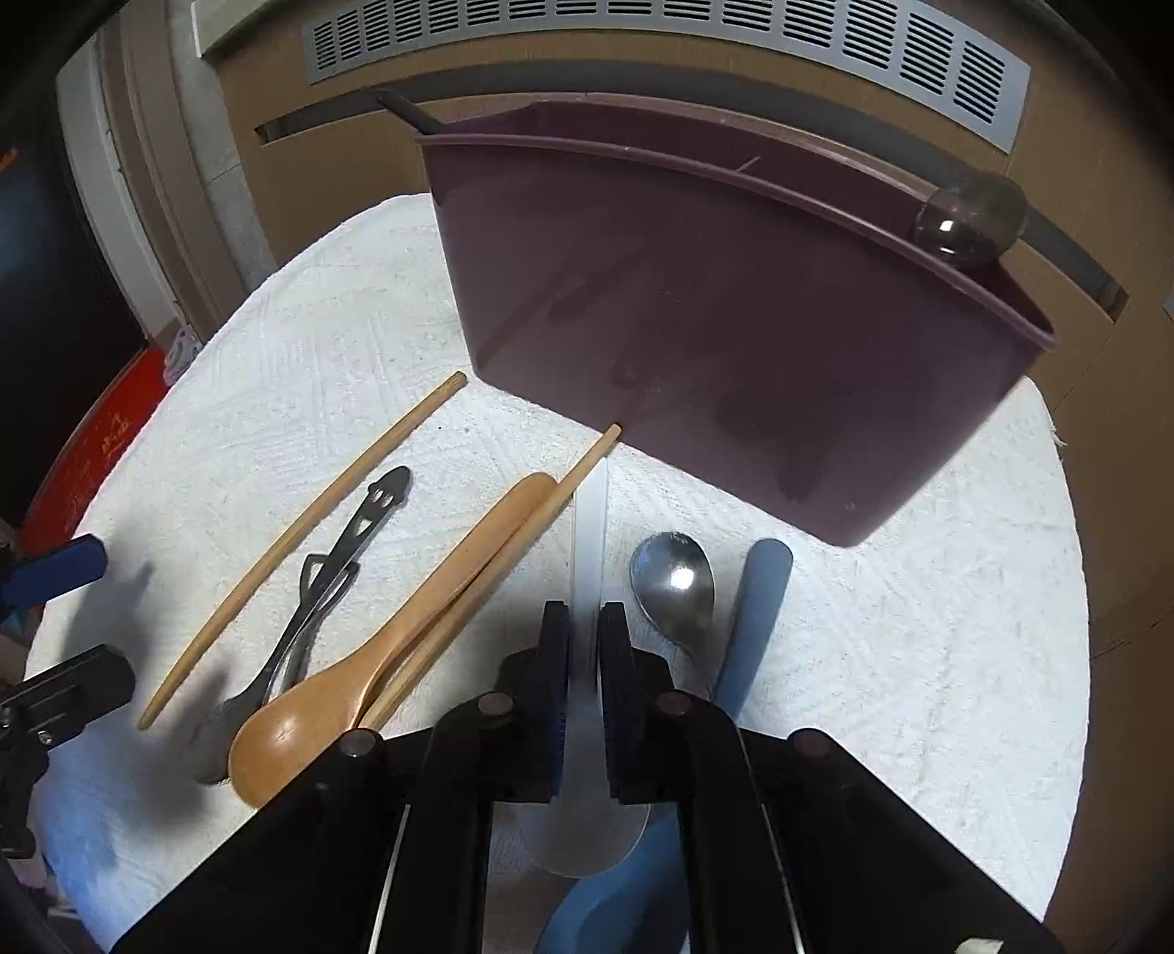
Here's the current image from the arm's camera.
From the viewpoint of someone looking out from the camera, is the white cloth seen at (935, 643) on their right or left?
right
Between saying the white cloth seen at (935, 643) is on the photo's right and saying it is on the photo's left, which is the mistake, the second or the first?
the second
